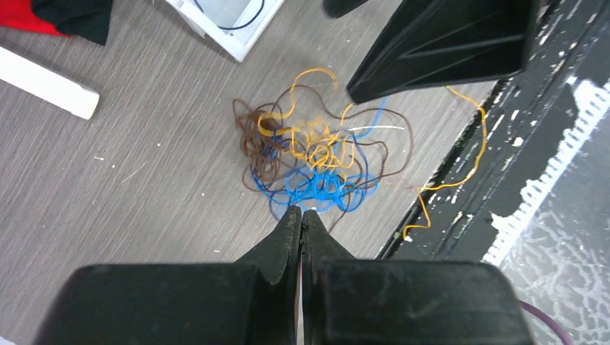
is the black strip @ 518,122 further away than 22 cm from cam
Yes.
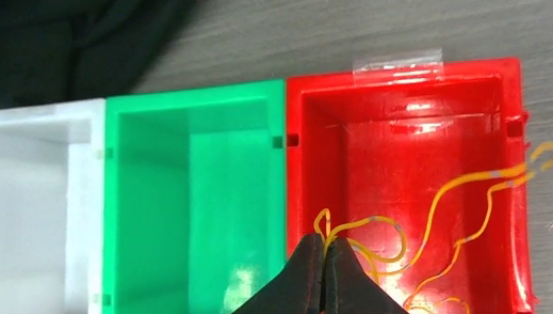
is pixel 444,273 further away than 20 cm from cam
Yes.
